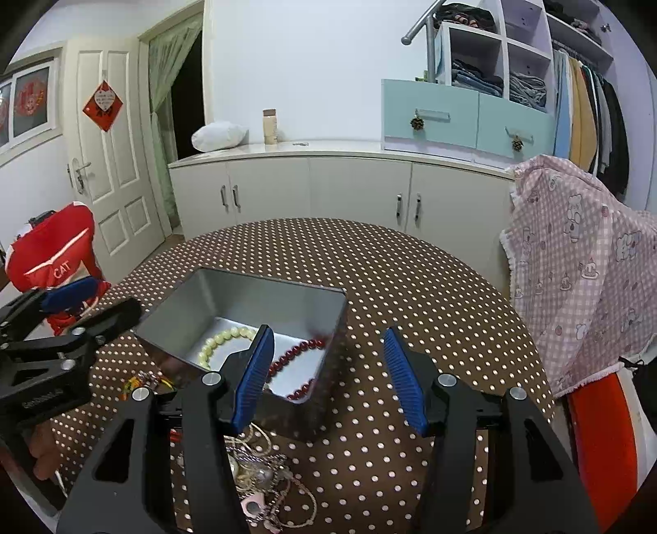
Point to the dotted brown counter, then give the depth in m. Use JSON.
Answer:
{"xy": [410, 279], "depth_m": 0.305}

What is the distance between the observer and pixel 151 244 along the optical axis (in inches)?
72.92

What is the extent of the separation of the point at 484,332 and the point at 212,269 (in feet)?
0.891

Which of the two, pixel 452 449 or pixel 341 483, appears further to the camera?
pixel 341 483

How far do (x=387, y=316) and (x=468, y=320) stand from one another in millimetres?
90

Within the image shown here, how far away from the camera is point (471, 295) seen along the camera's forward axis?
0.884 ft

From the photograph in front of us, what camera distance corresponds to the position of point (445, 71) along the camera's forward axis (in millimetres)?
660

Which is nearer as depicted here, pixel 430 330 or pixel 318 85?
pixel 430 330

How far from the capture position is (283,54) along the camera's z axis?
1.022 meters

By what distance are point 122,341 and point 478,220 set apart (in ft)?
3.423

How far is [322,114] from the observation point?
3.894ft

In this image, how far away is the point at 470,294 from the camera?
27.1cm

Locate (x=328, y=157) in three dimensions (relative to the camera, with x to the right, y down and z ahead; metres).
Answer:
(0.003, -0.402, 0.867)

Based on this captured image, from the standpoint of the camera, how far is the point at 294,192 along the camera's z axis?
973 mm

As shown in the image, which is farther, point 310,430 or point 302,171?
point 302,171

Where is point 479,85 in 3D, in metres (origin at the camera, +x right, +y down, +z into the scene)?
(0.571, -0.685, 0.637)

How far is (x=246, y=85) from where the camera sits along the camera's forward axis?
116.7 cm

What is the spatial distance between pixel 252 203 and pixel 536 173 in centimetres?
114.5
